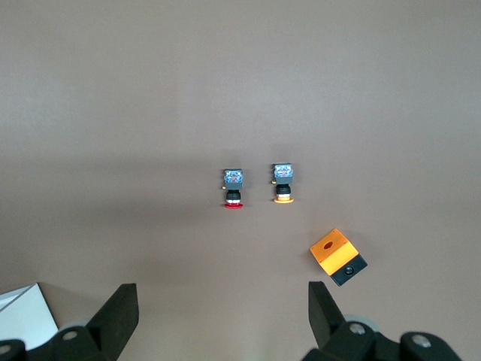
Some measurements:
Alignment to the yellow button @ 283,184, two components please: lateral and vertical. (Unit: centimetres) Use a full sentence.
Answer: The in-plane displacement between the gripper axis and the yellow button @ 283,184 amounts to 9.6 cm right and 0.6 cm up.
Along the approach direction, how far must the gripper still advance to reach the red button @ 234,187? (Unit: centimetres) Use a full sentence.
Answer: Along where the gripper points, the separation between its tips and the red button @ 234,187 is 40.3 cm.
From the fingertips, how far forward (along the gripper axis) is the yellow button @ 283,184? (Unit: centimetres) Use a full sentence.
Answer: For the fingertips to be even with the yellow button @ 283,184, the arm must advance 41.2 cm.
